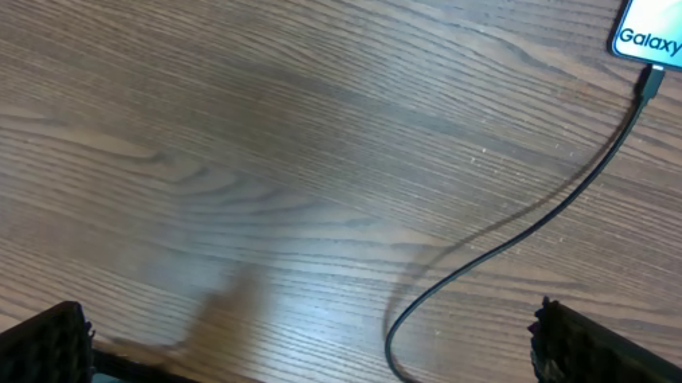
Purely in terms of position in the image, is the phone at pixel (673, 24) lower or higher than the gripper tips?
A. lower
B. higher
B
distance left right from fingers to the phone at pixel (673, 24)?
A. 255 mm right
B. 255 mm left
A
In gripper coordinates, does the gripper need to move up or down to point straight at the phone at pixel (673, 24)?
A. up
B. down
A
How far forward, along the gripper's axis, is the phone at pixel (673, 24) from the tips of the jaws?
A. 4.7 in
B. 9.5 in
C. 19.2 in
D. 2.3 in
B
